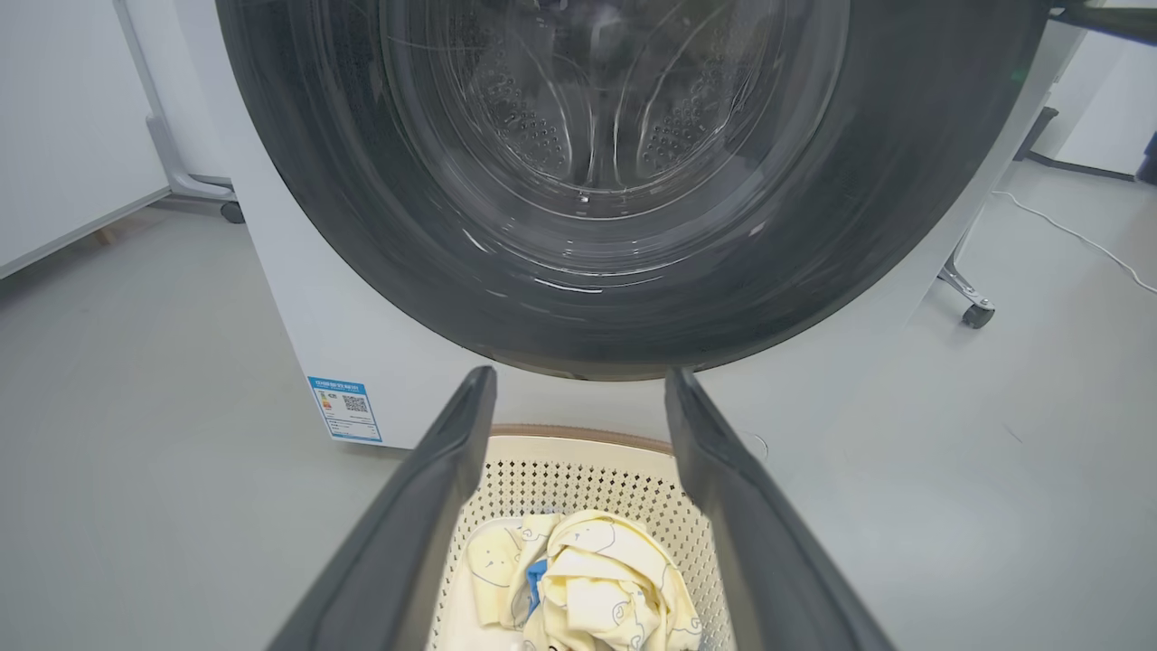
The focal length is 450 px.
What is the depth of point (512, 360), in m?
0.387
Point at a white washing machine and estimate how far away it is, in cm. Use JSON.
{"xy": [580, 193], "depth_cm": 37.5}
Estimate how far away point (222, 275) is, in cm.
85.8
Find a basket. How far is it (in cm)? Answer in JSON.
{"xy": [560, 468], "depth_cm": 46.4}
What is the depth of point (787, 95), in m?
0.295
